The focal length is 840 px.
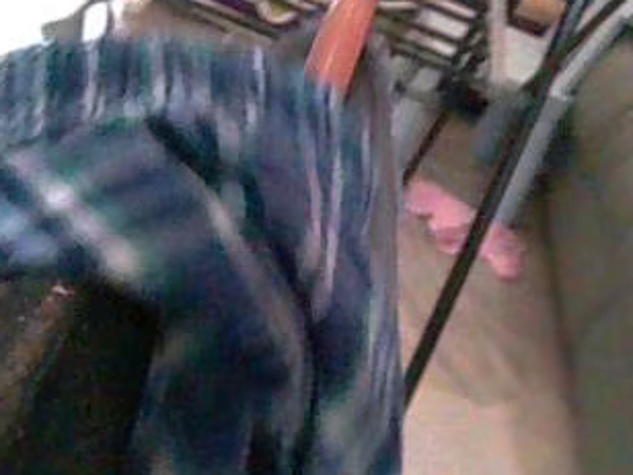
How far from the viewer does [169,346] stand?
8.5 cm

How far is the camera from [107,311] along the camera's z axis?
7.7cm

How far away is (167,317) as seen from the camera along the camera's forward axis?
0.084 meters

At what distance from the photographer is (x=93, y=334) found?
0.247 feet

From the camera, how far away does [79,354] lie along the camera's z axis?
73 mm

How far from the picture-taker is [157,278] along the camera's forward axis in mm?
83

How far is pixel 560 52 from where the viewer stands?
54.3cm

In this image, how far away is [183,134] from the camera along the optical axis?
3.50 inches

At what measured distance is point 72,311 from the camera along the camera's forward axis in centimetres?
7.3
